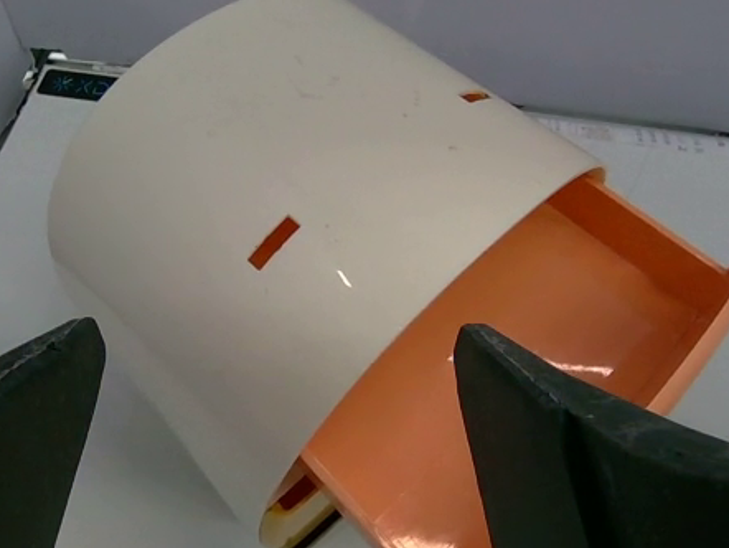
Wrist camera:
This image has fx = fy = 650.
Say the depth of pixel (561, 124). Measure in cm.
approx. 63.3 centimetres
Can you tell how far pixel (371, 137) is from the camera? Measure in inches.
approx. 9.7 inches
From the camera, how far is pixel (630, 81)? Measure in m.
approx. 0.613 metres
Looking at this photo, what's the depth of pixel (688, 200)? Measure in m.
approx. 0.588 metres
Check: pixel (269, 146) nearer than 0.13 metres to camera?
no
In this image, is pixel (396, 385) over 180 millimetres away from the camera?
yes
